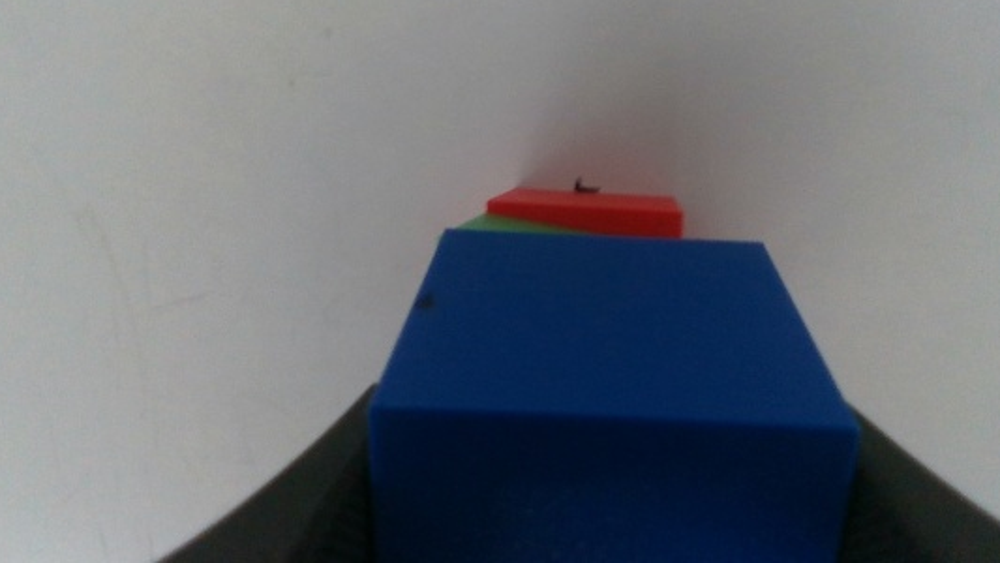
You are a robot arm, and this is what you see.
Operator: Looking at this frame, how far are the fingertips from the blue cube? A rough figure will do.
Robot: 1in
